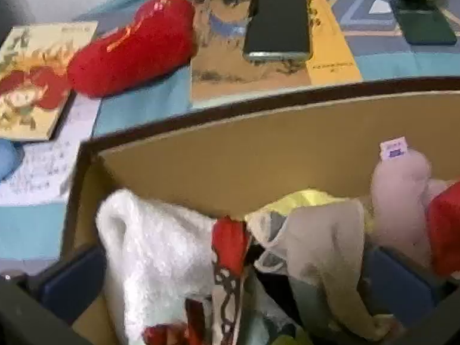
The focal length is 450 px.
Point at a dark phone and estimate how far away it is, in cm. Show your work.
Pixel: (278, 23)
Edges: (246, 24), (310, 24)
Size in pixels = 310 - 246 = 64 px
Physical size ≈ 7.5 cm
Distance = focal length * physical size / size in pixels = 450 * 7.5 / 64 = 52.7 cm
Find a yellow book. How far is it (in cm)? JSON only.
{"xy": [326, 44], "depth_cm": 48.2}
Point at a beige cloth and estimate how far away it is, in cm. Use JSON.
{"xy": [320, 247], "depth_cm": 20.8}
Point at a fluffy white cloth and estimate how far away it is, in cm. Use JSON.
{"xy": [153, 253], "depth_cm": 23.1}
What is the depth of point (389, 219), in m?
0.261
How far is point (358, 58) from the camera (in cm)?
47.7
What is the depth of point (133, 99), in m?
0.475
